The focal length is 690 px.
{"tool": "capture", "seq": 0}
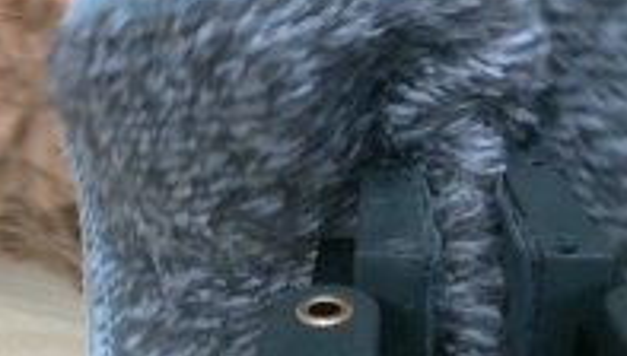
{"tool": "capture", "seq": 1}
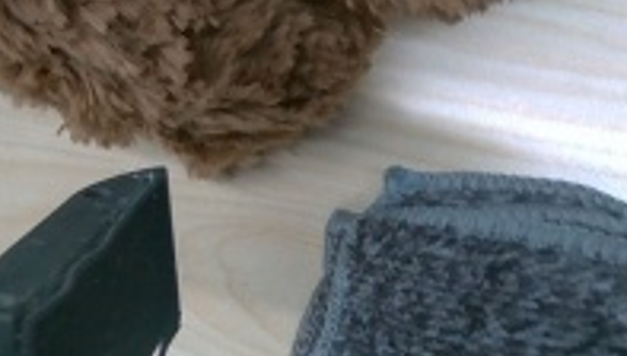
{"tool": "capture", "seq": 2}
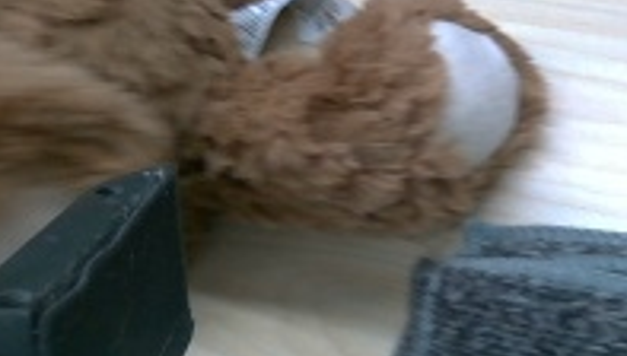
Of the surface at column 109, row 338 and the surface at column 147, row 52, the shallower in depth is the surface at column 109, row 338.
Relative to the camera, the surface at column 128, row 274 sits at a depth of 8.3cm.
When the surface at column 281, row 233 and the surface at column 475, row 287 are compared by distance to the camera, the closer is the surface at column 475, row 287.
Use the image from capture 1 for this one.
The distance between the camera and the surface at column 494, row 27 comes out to 22.3cm.
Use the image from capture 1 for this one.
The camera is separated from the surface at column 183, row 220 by 21.8cm.
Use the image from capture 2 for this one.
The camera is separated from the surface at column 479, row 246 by 19.9cm.
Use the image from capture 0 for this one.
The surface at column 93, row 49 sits 9.0cm from the camera.
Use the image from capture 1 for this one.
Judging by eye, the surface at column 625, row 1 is 21.7cm from the camera.
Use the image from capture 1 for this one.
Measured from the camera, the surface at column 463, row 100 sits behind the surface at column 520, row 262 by 5.1cm.
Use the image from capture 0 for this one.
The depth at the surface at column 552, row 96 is 8.8cm.
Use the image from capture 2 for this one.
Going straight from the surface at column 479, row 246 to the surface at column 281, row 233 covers 7.5cm.
